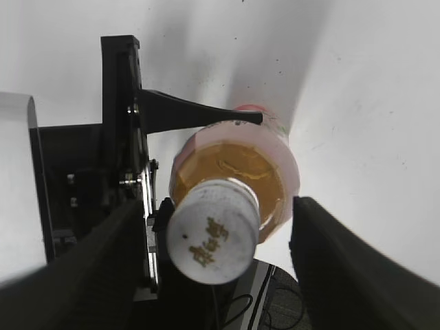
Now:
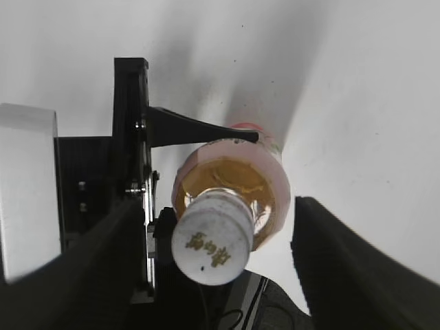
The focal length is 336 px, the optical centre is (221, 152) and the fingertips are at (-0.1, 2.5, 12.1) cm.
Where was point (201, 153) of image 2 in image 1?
[199, 138]
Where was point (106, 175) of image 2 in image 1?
[97, 166]
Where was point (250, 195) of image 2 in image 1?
[255, 182]
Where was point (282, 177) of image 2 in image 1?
[290, 161]
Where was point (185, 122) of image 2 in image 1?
[182, 105]
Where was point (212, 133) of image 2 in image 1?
[212, 115]
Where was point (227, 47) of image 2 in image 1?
[226, 24]
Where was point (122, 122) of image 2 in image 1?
[113, 107]
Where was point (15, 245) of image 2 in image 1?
out of view
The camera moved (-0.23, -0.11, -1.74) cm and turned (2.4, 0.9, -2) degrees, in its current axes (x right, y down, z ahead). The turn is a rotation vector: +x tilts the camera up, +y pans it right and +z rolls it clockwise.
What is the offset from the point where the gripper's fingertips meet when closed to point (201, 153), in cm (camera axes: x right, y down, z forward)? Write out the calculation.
Same point in image 1: (199, 138)
Lens distortion: small
Corrected for the turn = (199, 138) rotated by (-2.4, -0.9, 2) degrees = (194, 151)
Parallax in x = 194 − 201 = -7 px, too small to triangulate
Estimated depth ≈ 17.1 cm
Right of the camera = (x − centre x) × depth ÷ focal length = (201 − 221) × 17.1 ÷ 336 = -1.0 cm
Down from the camera = (y − centre y) × depth ÷ focal length = (153 − 152) × 17.1 ÷ 336 = 0.1 cm
From the fingertips = (right, down, depth) − fingertips = (-1.0, 0.1, 17.1) − (-0.1, 2.5, 12.1) = (-0.9, -2.4, 5.0) cm
Would closing now pinch that exact spot? no
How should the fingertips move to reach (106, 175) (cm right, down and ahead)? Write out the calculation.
Same point in image 1: (97, 166)
Lens distortion: small
Corrected for the turn = (97, 166) rotated by (-2.4, -0.9, 2) degrees = (90, 176)
Parallax in x = 90 − 106 = -16 px
Pixels from centre = 90 − 221 = -131 px
Depth = (focal length × move right − pixels from centre × move ahead) ÷ parallax = (336 × (-0.23) − (-131) × (-1.74)) ÷ (-16) = (-77.28 − 227.94) ÷ (-16) = -305.22 ÷ (-16) = 19.1 cm
Right of the camera = (x − centre x) × depth ÷ focal length = (106 − 221) × 19.1 ÷ 336 = -6.5 cm
Down from the camera = (y − centre y) × depth ÷ focal length = (175 − 152) × 19.1 ÷ 336 = 1.3 cm
From the fingertips = (right, down, depth) − fingertips = (-6.5, 1.3, 19.1) − (-0.1, 2.5, 12.1) = (-6.4, -1.2, 7.0) cm
Would closing now pinch that exact spot? no
